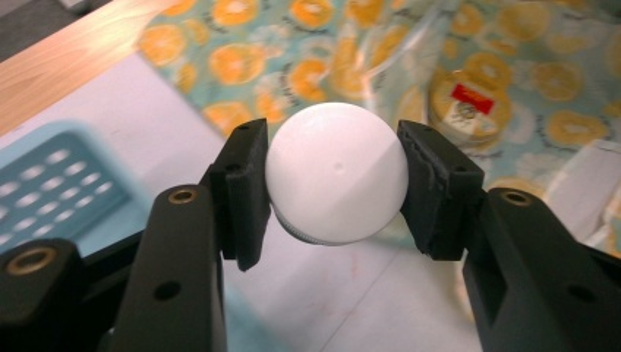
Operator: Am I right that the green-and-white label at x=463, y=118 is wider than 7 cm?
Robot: No.
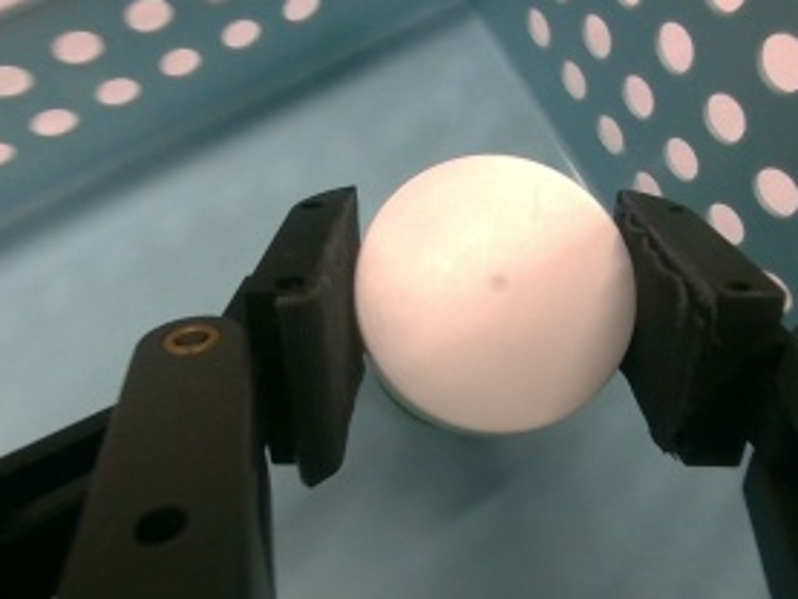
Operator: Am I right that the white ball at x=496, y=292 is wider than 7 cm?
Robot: No.
